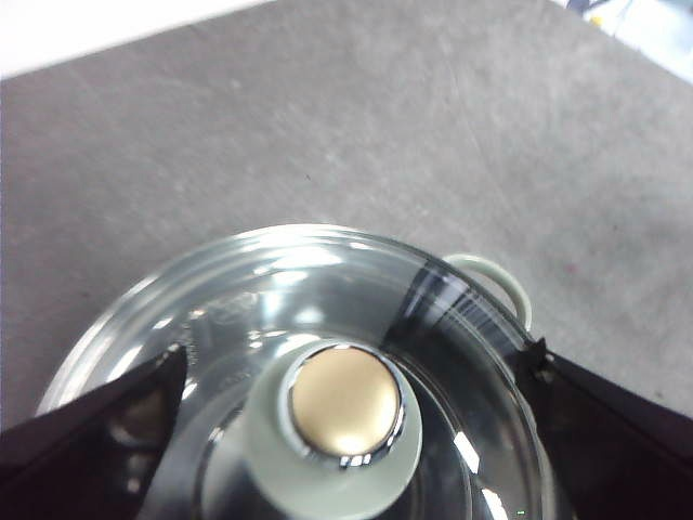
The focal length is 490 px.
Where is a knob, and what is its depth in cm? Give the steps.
Pixel: (344, 406)
Endpoints: (295, 377), (395, 427)
Span in the image = √((395 − 295)² + (427 − 377)²) = 112 px
True span ≈ 4.2 cm
Distance from the camera = focal length × true span ÷ span in the image = 490 × 4.2 ÷ 112 = 18.4 cm
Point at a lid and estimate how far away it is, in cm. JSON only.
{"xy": [283, 282], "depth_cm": 30.1}
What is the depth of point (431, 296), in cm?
30.2
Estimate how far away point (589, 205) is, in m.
0.558
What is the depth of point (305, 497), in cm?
18.5
